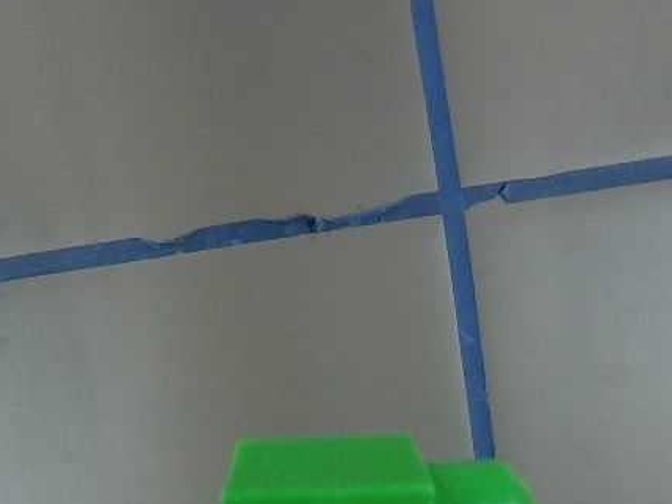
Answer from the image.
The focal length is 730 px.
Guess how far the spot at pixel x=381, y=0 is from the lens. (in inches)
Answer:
12.6 inches, roughly.
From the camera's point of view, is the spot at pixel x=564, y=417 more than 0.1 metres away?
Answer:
yes
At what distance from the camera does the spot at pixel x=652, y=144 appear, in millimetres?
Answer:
Close to 330 millimetres.
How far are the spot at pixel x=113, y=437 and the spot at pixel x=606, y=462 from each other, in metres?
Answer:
It's about 0.229 metres.
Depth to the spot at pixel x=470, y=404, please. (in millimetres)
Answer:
Depth: 332 millimetres.
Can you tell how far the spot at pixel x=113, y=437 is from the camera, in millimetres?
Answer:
Approximately 326 millimetres.
